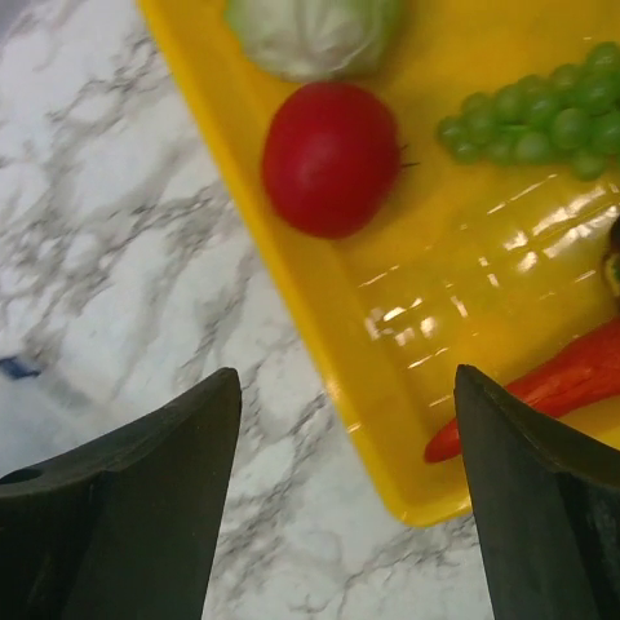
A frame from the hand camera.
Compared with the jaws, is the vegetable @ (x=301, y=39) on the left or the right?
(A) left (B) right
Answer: A
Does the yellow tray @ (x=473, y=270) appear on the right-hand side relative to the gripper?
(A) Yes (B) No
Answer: A
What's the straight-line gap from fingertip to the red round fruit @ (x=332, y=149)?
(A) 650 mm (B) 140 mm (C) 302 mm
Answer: B
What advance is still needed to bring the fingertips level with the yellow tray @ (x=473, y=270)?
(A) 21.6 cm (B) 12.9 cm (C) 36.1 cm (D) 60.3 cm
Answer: B
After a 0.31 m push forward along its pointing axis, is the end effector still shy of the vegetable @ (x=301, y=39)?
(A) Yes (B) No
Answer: B
